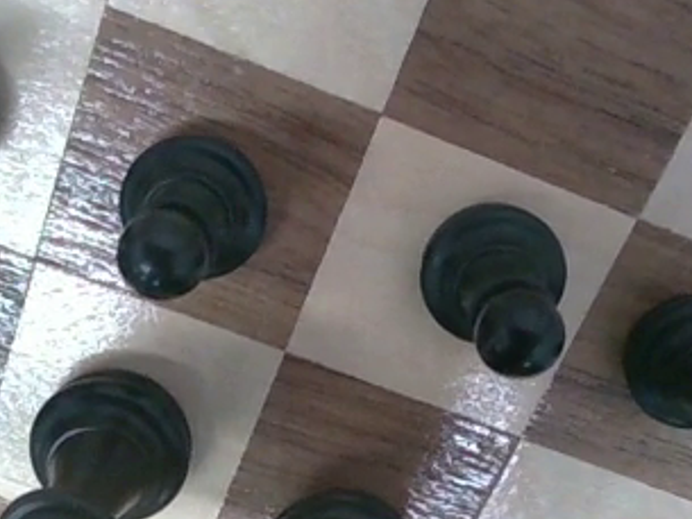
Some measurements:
What's the depth of the spot at pixel <264, 218> in this frame?
A) 4.9 cm B) 2.5 cm C) 9.7 cm
Answer: C
Please tell me the depth of the spot at pixel <296, 316> as seen from the camera.
A) 10.3 cm B) 15.2 cm
Answer: A
Quick one: depth of the spot at pixel <78, 422>?
A) 20.6 cm B) 9.7 cm C) 43.4 cm D) 4.6 cm
Answer: B
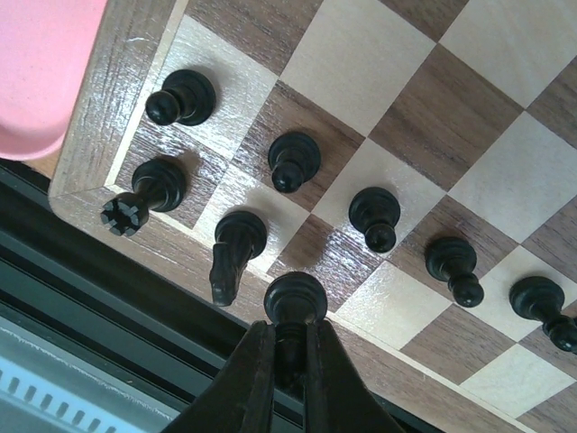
What's the depth of the spot at pixel <506, 288> in this frame?
A) 6.5 cm B) 12.0 cm
Answer: B
Please tell me the depth of the spot at pixel <206, 32> as seen from the camera.
A) 30.8 cm B) 9.7 cm C) 17.3 cm
Answer: B
Quick one: depth of the spot at pixel <4, 101>?
A) 6.6 cm B) 9.4 cm C) 19.5 cm D) 13.6 cm
Answer: D
